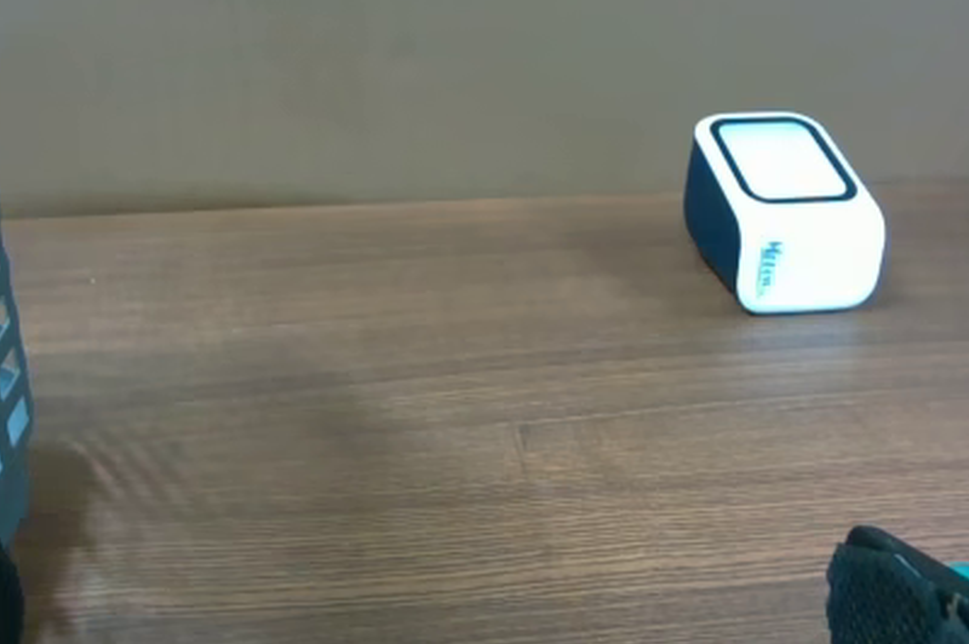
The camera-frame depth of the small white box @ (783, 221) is 44.8 centimeters.
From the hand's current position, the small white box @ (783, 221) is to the right.
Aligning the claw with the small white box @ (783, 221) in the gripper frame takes 20.1 centimeters right and 8.6 centimeters down.
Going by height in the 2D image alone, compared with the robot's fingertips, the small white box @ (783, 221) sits higher.
